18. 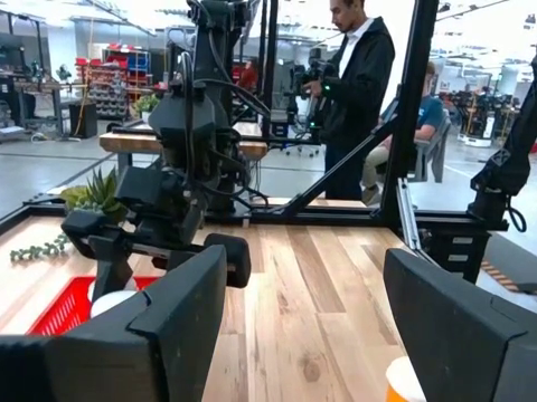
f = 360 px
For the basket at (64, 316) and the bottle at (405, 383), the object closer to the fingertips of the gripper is the bottle.
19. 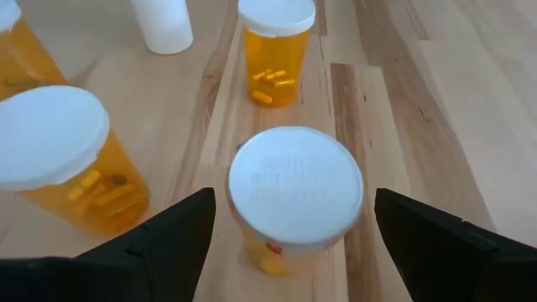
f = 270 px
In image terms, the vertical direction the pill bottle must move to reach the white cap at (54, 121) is up.
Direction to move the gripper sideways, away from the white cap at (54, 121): right.
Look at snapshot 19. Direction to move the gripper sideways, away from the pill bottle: right.
